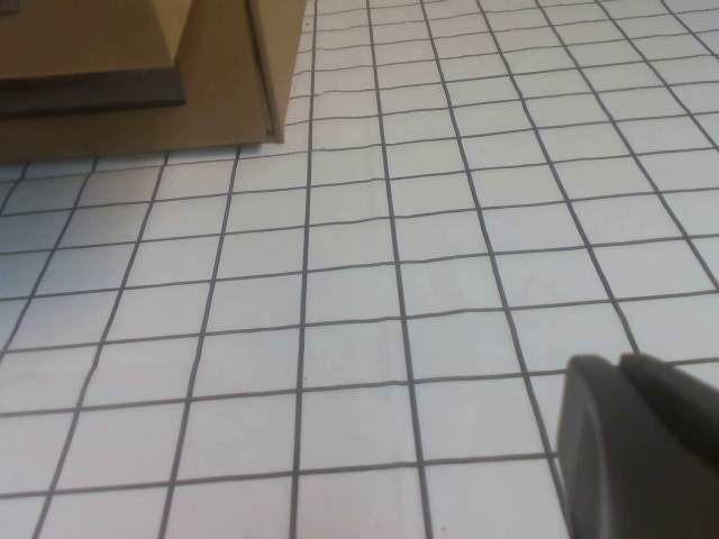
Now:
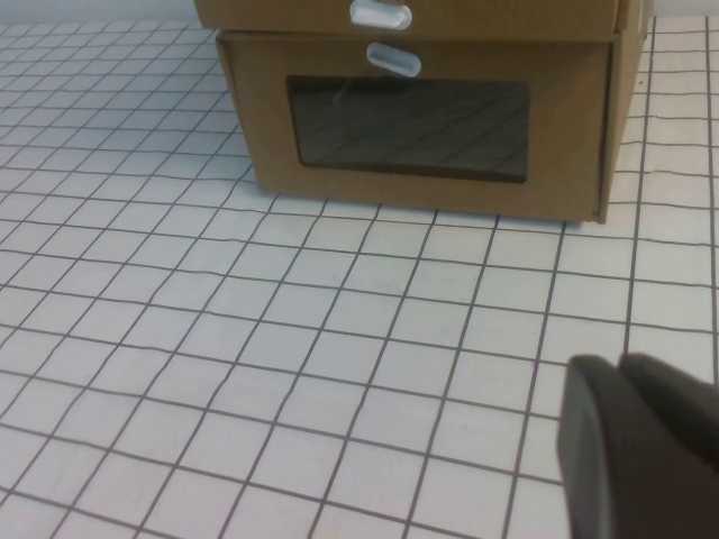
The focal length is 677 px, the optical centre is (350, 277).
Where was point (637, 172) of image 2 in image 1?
[308, 95]
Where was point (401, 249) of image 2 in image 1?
[53, 203]
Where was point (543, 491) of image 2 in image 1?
[221, 409]
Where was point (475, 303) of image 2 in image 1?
[142, 239]
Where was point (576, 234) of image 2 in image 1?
[251, 156]
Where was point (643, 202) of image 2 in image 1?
[314, 119]
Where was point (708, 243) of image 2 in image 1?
[379, 143]
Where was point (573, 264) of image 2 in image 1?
[249, 184]
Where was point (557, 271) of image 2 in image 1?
[233, 192]
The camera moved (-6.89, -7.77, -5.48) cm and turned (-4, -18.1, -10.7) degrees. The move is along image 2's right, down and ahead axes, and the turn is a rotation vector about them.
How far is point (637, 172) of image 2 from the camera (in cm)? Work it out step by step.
In image 1: (308, 95)
Lens distortion: small
With the camera's turn undone = (308, 95) rotated by (4, 18.1, 10.7) degrees = (568, 51)
Disparity in y = 51 − 172 = -121 px
Pixels from centre = 51 − 277 = -226 px
Depth = (focal length × move down − pixels from centre × move ahead) / disparity = (677 × (-7.77) − (-226) × (-5.48)) / (-121) = (-5260.29 − 1238.48) / (-121) = -6498.77 / (-121) = 53.7 cm
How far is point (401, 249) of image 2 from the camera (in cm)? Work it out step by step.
In image 1: (53, 203)
Lens distortion: small
With the camera's turn undone = (53, 203) rotated by (4, 18.1, 10.7) degrees = (302, 131)
Disparity in y = 131 − 249 = -118 px
Pixels from centre = 131 − 277 = -146 px
Depth = (focal length × move down − pixels from centre × move ahead) / disparity = (677 × (-7.77) − (-146) × (-5.48)) / (-118) = (-5260.29 − 800.08) / (-118) = -6060.37 / (-118) = 51.4 cm
